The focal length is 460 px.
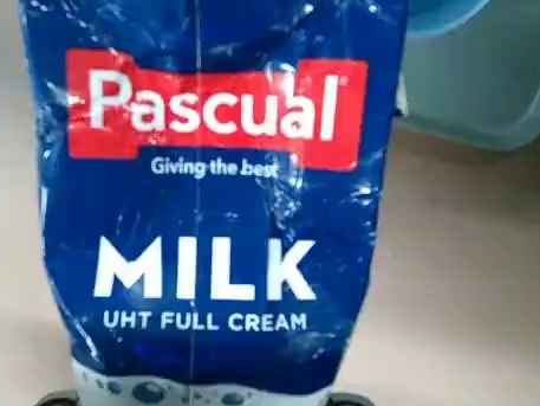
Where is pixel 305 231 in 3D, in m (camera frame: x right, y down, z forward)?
(0.006, 0.005, 0.074)

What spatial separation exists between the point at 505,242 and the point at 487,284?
0.135 ft

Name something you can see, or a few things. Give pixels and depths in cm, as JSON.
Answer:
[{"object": "milk carton", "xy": [214, 186], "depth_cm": 7.0}]

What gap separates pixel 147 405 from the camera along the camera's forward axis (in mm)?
78

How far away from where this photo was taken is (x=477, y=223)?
1.241ft

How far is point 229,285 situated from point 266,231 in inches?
0.42

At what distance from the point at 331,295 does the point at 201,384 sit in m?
0.027

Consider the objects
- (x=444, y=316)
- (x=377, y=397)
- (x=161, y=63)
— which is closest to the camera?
(x=161, y=63)

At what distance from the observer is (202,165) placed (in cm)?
6.9

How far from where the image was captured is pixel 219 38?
6.5 centimetres

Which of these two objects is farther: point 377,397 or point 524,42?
point 377,397

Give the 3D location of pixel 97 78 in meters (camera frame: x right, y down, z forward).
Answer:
(-0.025, -0.018, 0.066)

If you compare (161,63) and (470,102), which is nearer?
(161,63)

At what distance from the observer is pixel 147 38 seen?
6.4cm

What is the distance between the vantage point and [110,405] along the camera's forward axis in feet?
0.260

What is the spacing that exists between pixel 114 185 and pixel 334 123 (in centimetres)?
3.5

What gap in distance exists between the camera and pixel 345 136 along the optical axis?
72 mm

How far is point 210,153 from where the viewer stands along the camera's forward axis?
69 mm
